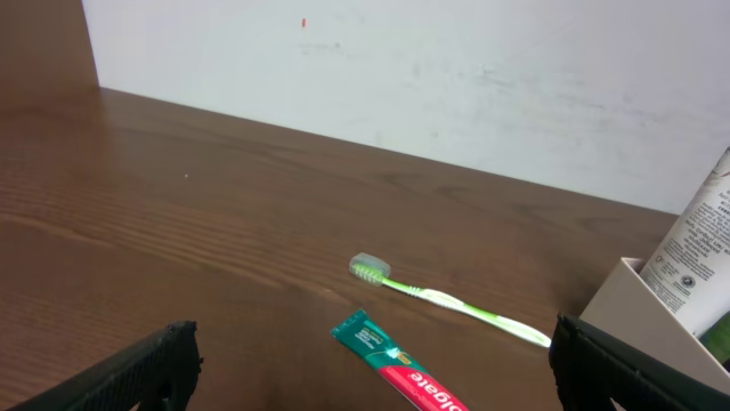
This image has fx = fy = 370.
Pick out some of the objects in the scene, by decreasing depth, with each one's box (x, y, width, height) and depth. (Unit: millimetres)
green white toothbrush: [349, 253, 202, 94]; 353 mm
red green toothpaste tube: [332, 311, 136, 100]; 291 mm
white box: [581, 258, 149, 137]; 278 mm
white cylindrical container: [640, 148, 90, 189]; 241 mm

